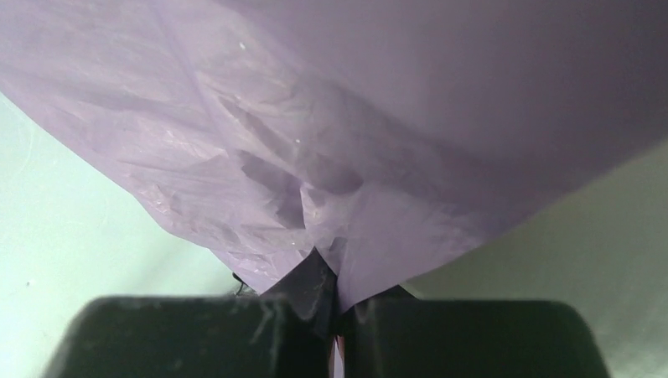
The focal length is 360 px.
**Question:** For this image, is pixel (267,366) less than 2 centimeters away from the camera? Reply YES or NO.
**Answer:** NO

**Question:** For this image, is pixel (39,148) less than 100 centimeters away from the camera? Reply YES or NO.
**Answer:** YES

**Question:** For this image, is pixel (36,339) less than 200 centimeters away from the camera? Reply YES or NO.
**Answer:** YES

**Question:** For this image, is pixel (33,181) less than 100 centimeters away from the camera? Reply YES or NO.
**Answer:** YES

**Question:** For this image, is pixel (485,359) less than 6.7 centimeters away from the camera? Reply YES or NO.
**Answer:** YES

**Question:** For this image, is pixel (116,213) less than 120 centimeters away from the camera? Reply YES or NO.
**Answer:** YES

